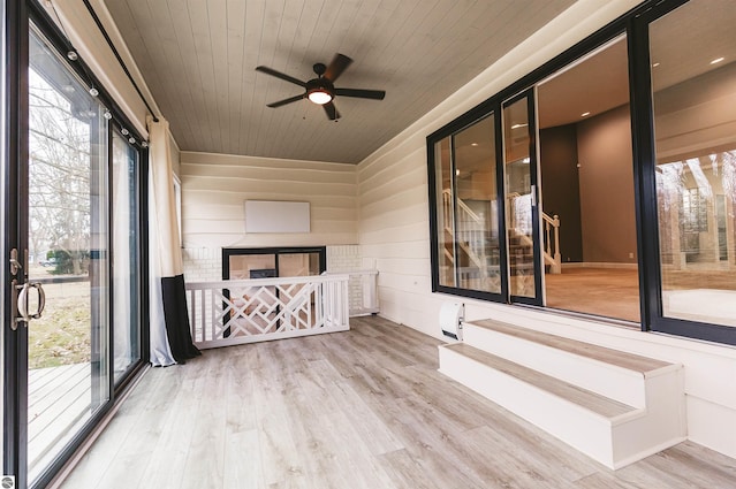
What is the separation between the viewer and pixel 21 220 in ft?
4.59

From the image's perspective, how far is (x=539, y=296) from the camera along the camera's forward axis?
9.20 ft

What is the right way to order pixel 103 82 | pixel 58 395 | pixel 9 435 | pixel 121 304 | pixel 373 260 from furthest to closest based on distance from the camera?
pixel 373 260 → pixel 121 304 → pixel 103 82 → pixel 58 395 → pixel 9 435

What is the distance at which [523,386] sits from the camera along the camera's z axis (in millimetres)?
2146

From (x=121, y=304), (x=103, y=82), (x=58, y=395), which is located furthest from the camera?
(x=121, y=304)

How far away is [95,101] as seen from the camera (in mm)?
2258

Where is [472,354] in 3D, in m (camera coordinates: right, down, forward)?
(0.87, 0.92, 2.73)

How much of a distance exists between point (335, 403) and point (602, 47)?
319 centimetres

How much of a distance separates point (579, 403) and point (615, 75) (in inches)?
177

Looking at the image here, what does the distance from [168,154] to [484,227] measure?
3.43 meters

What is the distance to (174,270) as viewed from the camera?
3.41m

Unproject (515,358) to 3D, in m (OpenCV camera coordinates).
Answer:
(1.13, 0.88, 2.54)

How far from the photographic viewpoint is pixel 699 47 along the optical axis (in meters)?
1.96

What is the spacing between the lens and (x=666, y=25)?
2001mm

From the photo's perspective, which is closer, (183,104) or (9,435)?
(9,435)

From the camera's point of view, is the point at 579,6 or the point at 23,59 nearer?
the point at 23,59

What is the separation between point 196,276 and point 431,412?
188 inches

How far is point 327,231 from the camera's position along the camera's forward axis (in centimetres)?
649

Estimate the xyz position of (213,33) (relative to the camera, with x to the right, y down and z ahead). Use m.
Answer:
(-1.22, -1.66, 2.61)

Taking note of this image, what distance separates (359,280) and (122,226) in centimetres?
408

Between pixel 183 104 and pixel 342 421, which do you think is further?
pixel 183 104

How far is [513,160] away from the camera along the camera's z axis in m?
3.13

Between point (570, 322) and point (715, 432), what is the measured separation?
88 centimetres
